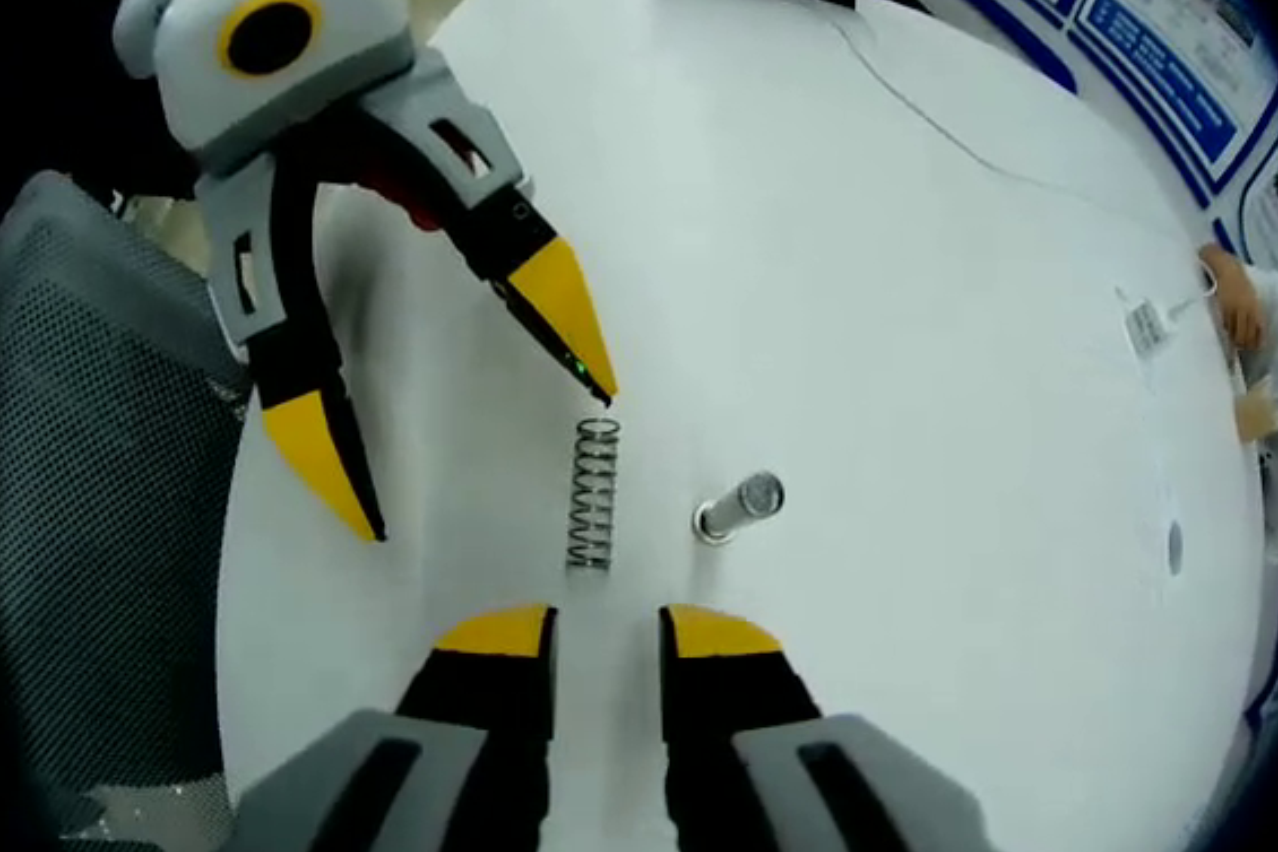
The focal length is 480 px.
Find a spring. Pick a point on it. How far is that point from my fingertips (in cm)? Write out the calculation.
Where the fingertips would meet: at (623, 602), depth ≈ 12.5 cm
Spring: at (598, 435), depth ≈ 17.4 cm
Ahead = object depth - fingertip depth = 17.4 - 12.5 = 4.9 cm
Right of the fingertips ≈ -0.8 cm
Down from the fingertips ≈ -4.4 cm
Straight-line distance = √(ahead² + right² + down²) = √(4.9² + (-0.8)² + (-4.4)²) = 6.6 cm
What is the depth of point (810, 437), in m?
0.176
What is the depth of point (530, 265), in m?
0.128
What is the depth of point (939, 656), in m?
0.138
